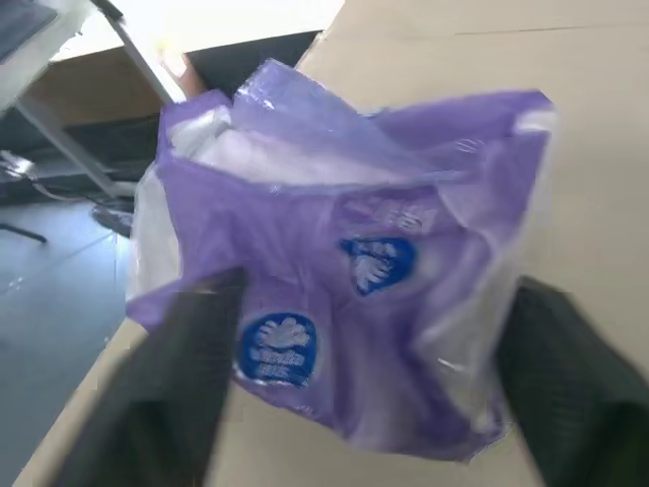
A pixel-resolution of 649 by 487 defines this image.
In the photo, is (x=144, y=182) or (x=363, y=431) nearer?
(x=363, y=431)

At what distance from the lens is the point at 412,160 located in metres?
0.110

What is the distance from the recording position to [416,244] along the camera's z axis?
83 mm

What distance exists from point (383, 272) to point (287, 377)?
3.9cm

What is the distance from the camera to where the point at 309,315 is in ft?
0.318

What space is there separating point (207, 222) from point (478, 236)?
67 millimetres

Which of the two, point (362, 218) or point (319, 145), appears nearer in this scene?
point (362, 218)

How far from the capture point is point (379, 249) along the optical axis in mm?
86

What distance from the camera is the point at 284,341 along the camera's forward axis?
0.100m

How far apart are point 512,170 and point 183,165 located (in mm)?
83

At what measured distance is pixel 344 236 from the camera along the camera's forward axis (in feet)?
0.293

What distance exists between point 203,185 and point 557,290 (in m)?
0.087

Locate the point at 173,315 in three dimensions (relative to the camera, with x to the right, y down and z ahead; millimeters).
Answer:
(-30, 14, 80)

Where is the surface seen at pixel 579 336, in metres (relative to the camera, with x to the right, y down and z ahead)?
(0.044, 0.016, 0.068)

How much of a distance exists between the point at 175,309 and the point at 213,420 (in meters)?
0.025

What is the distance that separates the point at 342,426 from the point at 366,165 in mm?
68

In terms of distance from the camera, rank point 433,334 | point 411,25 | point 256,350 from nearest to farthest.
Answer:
point 433,334, point 256,350, point 411,25

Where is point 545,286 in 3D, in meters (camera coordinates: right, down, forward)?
(0.046, 0.008, 0.082)

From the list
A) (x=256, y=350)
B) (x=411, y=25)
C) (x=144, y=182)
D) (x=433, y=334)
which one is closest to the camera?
(x=433, y=334)

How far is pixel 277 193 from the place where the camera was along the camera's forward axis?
0.098m

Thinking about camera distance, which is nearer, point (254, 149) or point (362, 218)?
point (362, 218)

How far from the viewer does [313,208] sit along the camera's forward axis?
93 mm

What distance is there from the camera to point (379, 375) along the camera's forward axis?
0.287 ft
